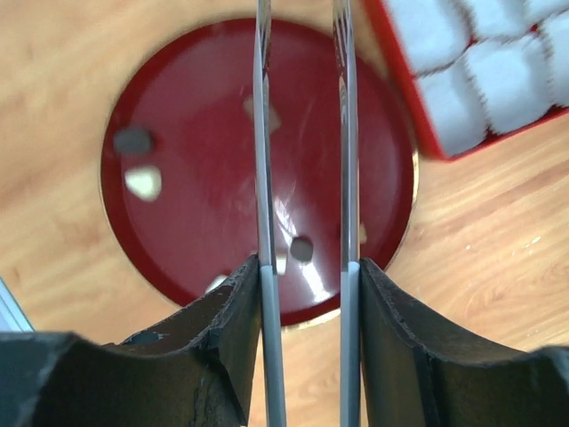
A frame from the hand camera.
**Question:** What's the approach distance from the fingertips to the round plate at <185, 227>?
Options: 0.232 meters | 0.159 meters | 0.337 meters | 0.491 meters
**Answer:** 0.159 meters

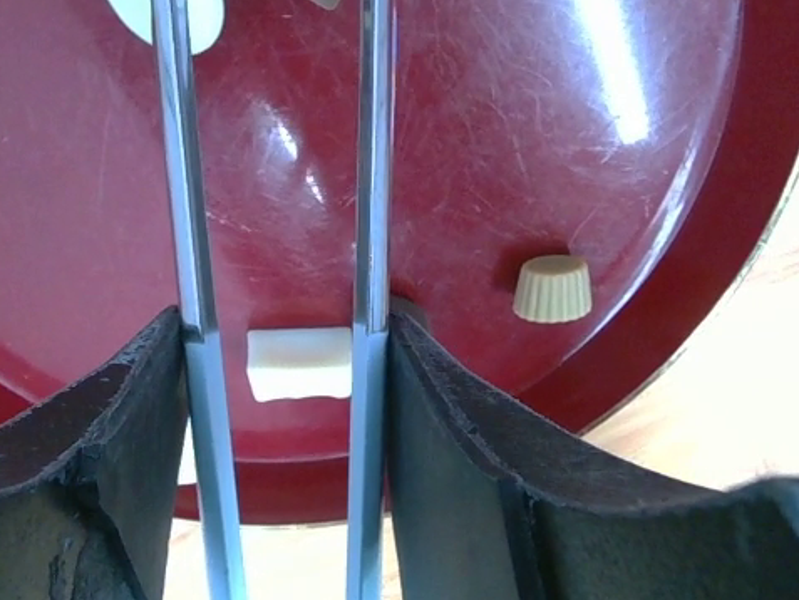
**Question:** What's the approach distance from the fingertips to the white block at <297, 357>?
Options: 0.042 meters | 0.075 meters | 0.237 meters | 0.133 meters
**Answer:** 0.042 meters

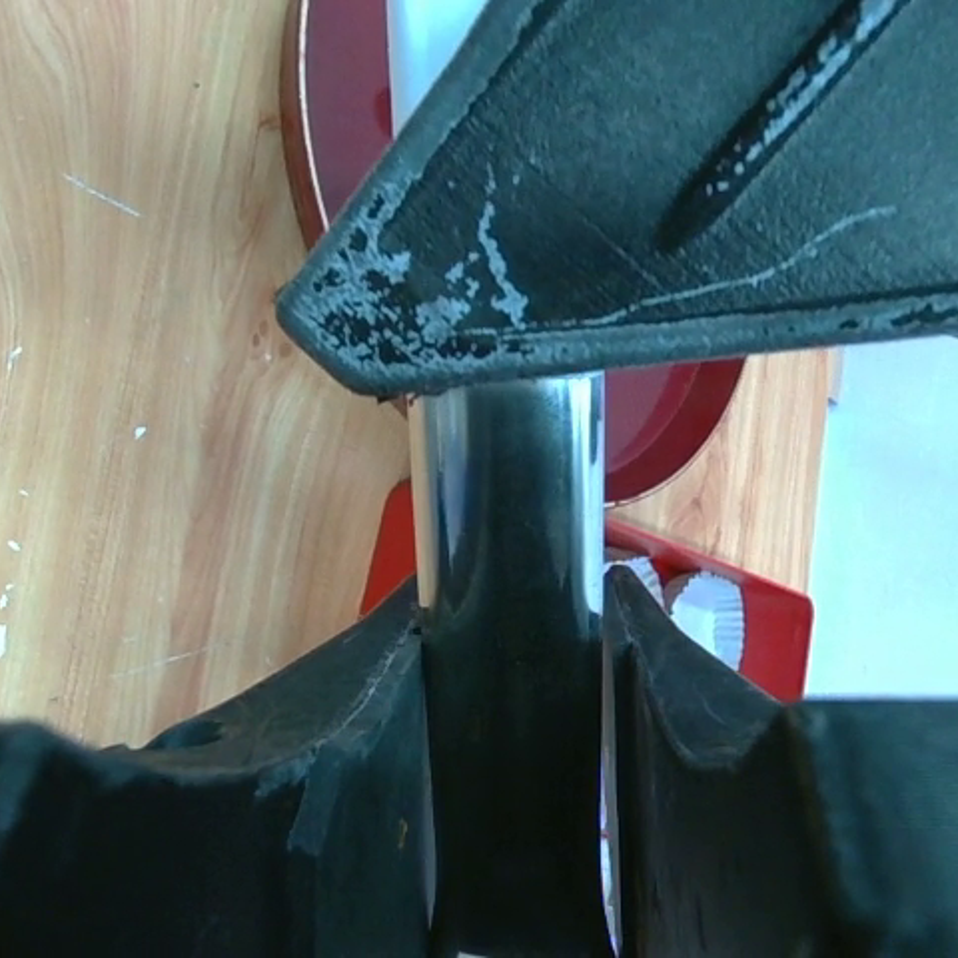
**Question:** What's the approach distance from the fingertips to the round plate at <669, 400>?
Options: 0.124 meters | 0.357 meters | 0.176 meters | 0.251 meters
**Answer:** 0.251 meters

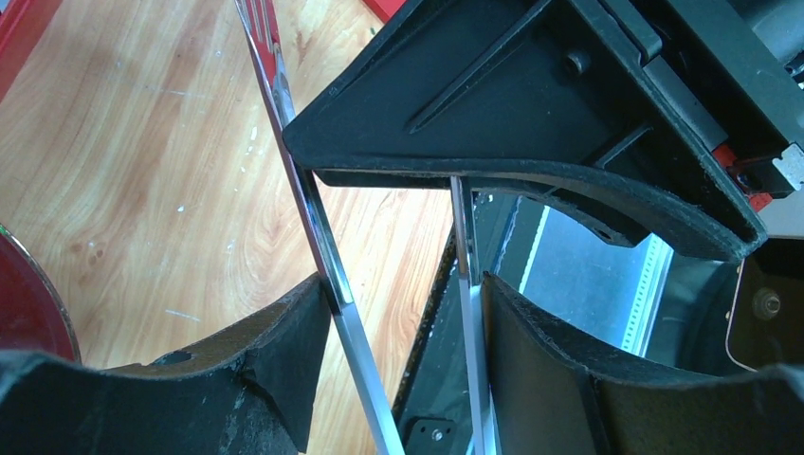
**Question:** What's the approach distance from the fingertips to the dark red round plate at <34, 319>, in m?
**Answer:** 0.020 meters

